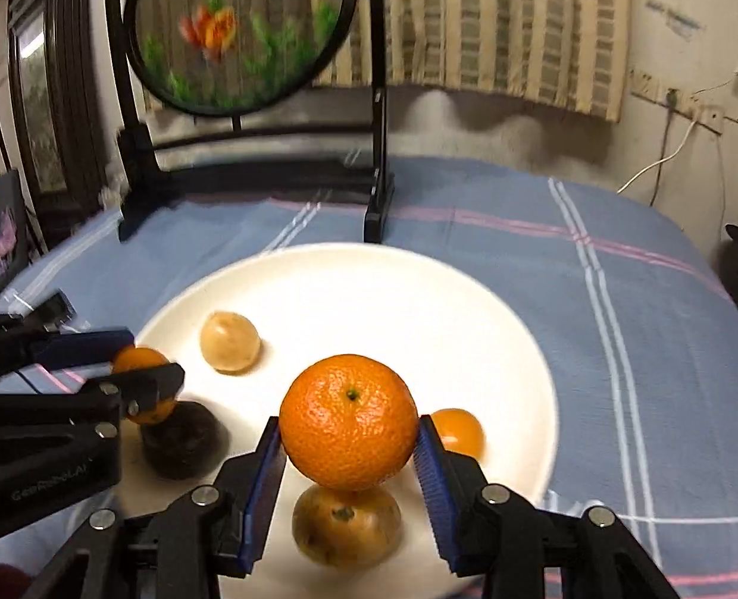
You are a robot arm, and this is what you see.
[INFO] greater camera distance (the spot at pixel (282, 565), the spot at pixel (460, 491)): The spot at pixel (282, 565)
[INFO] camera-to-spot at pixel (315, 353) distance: 9.3 in
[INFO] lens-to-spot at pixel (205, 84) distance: 13.8 in
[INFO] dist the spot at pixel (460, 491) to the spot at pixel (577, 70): 36.9 in
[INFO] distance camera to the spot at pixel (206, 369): 8.7 in
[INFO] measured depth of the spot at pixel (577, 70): 24.9 in
